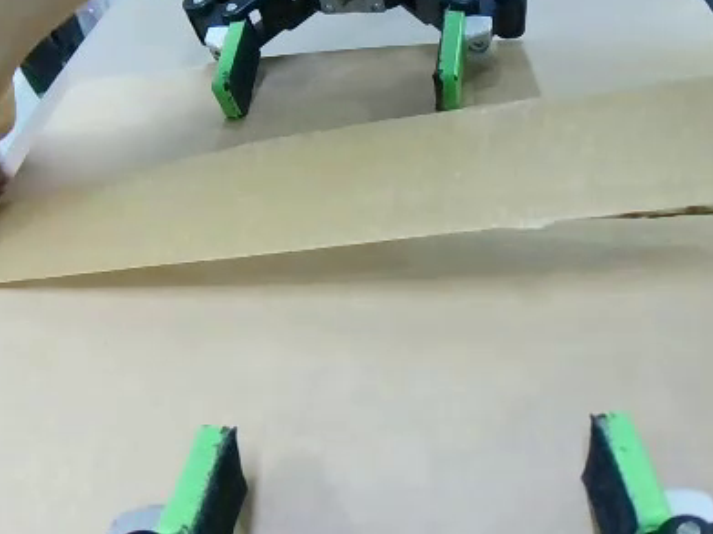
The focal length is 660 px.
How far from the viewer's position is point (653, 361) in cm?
17.4

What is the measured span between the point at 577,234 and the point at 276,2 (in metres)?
0.184

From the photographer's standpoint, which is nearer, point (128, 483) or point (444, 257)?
point (128, 483)

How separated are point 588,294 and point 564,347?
2.1cm

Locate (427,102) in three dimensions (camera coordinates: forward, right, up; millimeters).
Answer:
(275, 30, 70)

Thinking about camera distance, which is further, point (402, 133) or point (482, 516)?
point (402, 133)

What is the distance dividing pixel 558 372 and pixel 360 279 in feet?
0.211

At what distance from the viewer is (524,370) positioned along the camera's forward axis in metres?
0.180

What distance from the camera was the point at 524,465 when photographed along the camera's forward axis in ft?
0.529

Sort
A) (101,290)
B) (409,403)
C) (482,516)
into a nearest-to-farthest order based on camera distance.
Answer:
(482,516), (409,403), (101,290)

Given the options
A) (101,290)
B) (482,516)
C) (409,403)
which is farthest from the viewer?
(101,290)

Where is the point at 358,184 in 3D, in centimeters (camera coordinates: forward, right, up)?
(20.5, 0.1, 2.6)

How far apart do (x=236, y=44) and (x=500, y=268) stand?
161 millimetres

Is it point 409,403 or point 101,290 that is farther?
point 101,290

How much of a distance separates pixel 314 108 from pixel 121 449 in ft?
0.559

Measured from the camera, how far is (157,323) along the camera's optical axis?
197 millimetres

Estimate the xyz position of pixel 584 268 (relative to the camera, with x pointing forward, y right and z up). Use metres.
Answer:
(0.186, 0.067, -0.001)

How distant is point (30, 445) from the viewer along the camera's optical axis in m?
0.174

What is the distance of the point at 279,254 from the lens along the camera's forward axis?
209mm

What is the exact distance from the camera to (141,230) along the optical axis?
0.219m

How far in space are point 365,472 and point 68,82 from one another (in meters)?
0.521

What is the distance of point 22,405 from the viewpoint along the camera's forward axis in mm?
183

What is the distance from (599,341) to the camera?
18.2 cm
